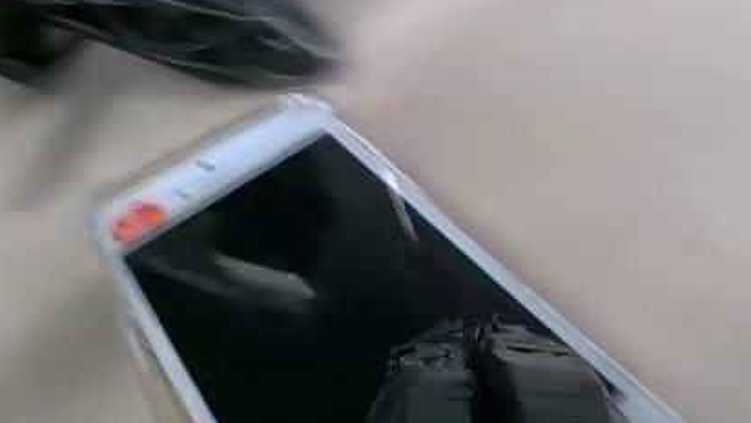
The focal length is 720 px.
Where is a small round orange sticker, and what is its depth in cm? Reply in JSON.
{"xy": [135, 221], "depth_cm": 16.3}
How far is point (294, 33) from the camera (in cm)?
17.3
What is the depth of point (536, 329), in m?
0.13
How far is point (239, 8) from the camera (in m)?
0.17
